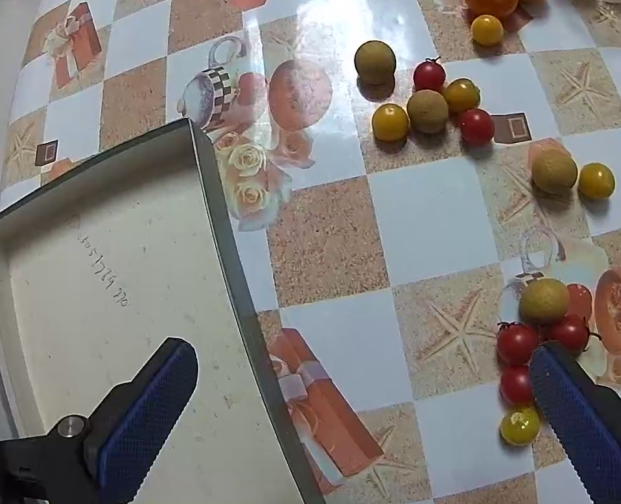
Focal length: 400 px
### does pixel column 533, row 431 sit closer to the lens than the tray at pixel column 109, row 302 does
Yes.

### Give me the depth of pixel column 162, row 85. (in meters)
0.265m.

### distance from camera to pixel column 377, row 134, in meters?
0.220m.

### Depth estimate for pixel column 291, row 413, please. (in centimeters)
22.0cm.

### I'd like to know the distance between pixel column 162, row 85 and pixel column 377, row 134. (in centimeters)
16.7cm.

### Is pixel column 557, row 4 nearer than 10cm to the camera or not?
No.

